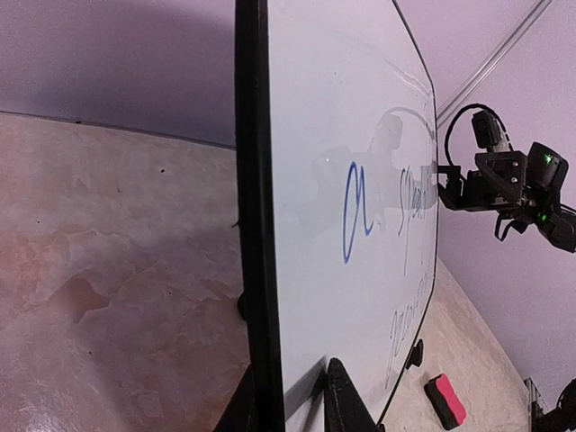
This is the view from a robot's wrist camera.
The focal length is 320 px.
> Suppose a sheet of paper hides the photo's left half. Would most of the eraser be hidden?
no
> Pushing the eraser from its left side in the image, would it travel toward the edge or the middle of the photo?
the edge
